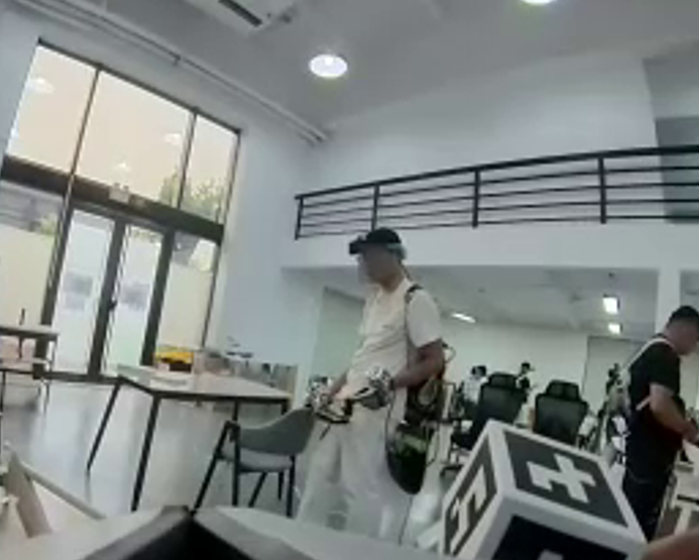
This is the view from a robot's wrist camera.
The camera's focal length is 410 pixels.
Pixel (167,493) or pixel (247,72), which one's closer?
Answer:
pixel (167,493)
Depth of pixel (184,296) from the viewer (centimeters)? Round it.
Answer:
about 582 cm
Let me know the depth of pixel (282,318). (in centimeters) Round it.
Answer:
about 690 cm
